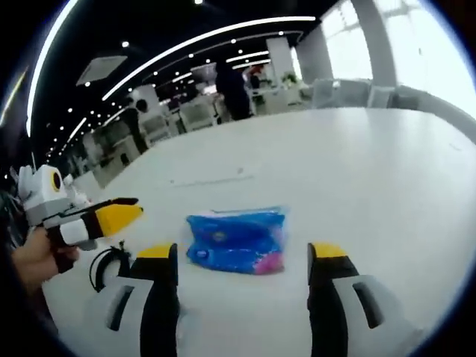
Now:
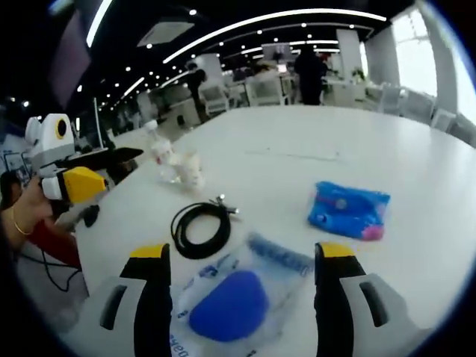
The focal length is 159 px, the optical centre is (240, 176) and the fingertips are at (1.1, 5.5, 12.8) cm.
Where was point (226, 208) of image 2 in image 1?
[126, 252]
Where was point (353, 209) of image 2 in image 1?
[239, 239]
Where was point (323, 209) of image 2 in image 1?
[205, 243]
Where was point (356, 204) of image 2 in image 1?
[241, 232]
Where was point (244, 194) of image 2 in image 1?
[143, 236]
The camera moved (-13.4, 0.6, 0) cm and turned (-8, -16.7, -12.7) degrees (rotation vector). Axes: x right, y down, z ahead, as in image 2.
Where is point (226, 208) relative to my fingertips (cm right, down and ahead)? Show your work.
In image 1: (126, 252)
Lens distortion: too large to triangulate
Depth: about 26.9 cm
Right of the camera = (x - centre x) * depth / focal length = (226 - 240) * 26.9 / 159 = -2.4 cm
Down from the camera = (y - centre y) * depth / focal length = (208 - 176) * 26.9 / 159 = 5.4 cm
Offset = (right, down, depth) - fingertips = (-2.4, 5.4, 26.9) - (1.1, 5.5, 12.8) = (-3.5, -0.1, 14.1) cm
Is that point where the fingertips would close? no
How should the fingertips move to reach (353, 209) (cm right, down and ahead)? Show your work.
In image 1: (239, 239)
Lens distortion: too large to triangulate
Depth: about 19.5 cm
Right of the camera: about 17.1 cm
Down from the camera: about 5.0 cm
Offset = (right, down, depth) - fingertips = (17.1, 5.0, 19.5) - (1.1, 5.5, 12.8) = (16.0, -0.5, 6.7) cm
Is that point where the fingertips would close? no
